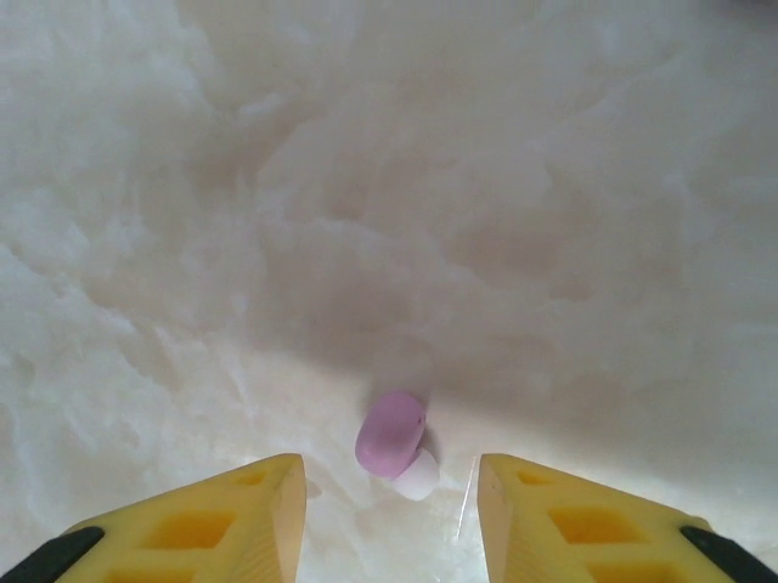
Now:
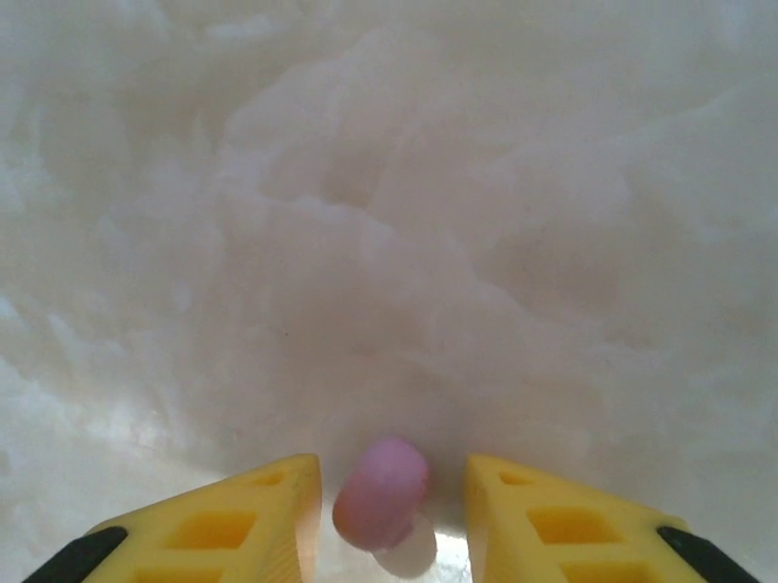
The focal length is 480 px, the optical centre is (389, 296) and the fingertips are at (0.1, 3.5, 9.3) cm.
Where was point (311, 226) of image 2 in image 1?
[323, 239]
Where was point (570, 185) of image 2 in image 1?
[505, 181]
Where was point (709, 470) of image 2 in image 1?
[650, 396]
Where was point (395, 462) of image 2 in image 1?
[398, 411]
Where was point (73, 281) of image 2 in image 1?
[168, 300]
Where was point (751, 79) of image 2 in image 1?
[631, 79]
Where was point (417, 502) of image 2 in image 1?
[417, 439]
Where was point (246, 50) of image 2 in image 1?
[265, 120]
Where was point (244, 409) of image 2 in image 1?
[291, 381]
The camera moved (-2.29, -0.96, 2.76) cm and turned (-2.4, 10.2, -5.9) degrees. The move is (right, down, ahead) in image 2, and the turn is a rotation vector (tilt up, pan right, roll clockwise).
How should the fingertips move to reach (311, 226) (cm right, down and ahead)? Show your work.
Same point in image 1: (323, 239)
Lens distortion: small
Without the rotation = (323, 239) rotated by (2.4, -10.2, 5.9) degrees = (240, 204)
Shift in x = 240 − 311 = -71 px
Pixels from centre = 240 − 389 = -149 px
Depth = (focal length × move right − pixels from centre × move ahead) / shift = (480 × (-2.29) − (-149) × 2.76) / (-71) = (-1099.2 − (-411.24)) / (-71) = -687.96 / (-71) = 9.7 cm
Right of the camera = (x − centre x) × depth / focal length = (311 − 389) × 9.7 / 480 = -1.6 cm
Down from the camera = (y − centre y) × depth / focal length = (226 − 296) × 9.7 / 480 = -1.4 cm
Offset = (right, down, depth) − fingertips = (-1.6, -1.4, 9.7) − (0.1, 3.5, 9.3) = (-1.7, -4.9, 0.4) cm
Between the fingers? no
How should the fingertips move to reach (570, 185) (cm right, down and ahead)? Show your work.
Same point in image 1: (505, 181)
Lens distortion: small
Without the rotation = (505, 181) rotated by (2.4, -10.2, 5.9) degrees = (430, 171)
Shift in x = 430 − 570 = -140 px
Pixels from centre = 430 − 389 = 41 px
Depth = (focal length × move right − pixels from centre × move ahead) / shift = (480 × (-2.29) − 41 × 2.76) / (-140) = (-1099.2 − 113.16) / (-140) = -1212.36 / (-140) = 8.7 cm
Right of the camera = (x − centre x) × depth / focal length = (570 − 389) × 8.7 / 480 = 3.3 cm
Down from the camera = (y − centre y) × depth / focal length = (185 − 296) × 8.7 / 480 = -2.0 cm
Offset = (right, down, depth) − fingertips = (3.3, -2.0, 8.7) − (0.1, 3.5, 9.3) = (3.2, -5.5, -0.6) cm
Between the fingers? no
